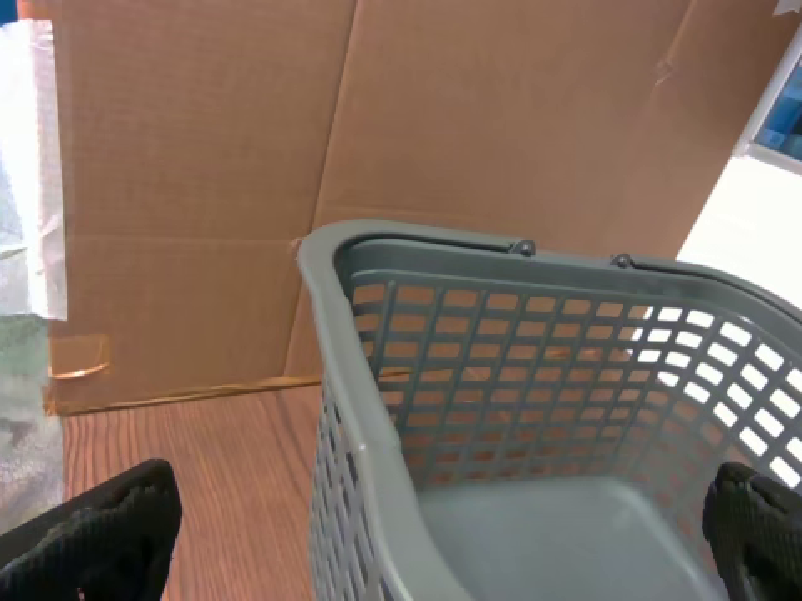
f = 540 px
After a 20 inches push forward along its pointing axis, is the end effector still shy of the grey basket located at column 567, row 376?
[A] Yes
[B] No
B
Is the gripper to the left of the grey basket located at column 567, row 376 in the image?
[A] No
[B] Yes
B
